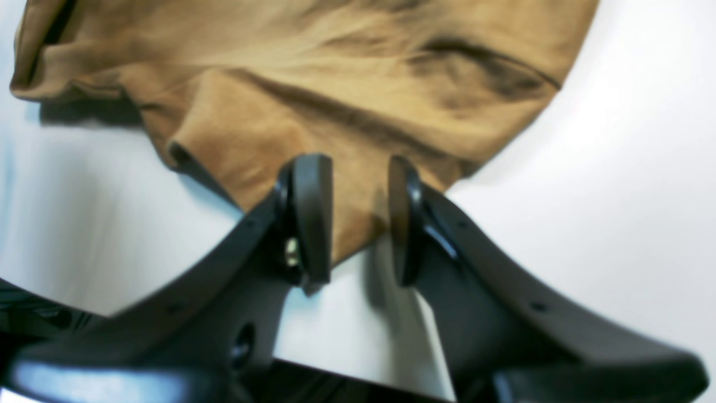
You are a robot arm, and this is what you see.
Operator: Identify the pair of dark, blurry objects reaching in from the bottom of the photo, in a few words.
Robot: The gripper's fingers
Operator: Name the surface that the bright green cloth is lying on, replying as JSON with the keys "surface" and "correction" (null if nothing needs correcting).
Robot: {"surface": "a smooth white surface", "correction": "The cloth is brown, not bright green."}
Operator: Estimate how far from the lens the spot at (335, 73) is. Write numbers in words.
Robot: Twelve centimetres.
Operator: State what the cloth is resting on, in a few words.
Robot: A white surface
